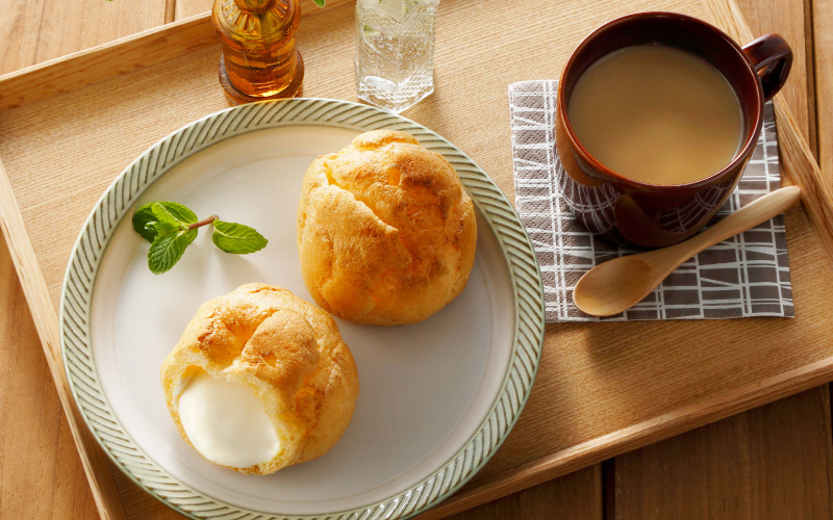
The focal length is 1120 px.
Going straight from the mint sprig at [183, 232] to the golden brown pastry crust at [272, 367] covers 3.7 inches.
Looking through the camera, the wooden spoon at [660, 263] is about 21.2 inches away.
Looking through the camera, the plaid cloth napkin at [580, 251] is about 21.7 inches away.
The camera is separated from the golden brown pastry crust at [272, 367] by 18.6 inches.
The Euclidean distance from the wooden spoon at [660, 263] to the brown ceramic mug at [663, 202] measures 2.0 inches.
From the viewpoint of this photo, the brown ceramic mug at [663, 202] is 19.6 inches away.
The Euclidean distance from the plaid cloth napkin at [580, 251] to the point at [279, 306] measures 6.1 inches.
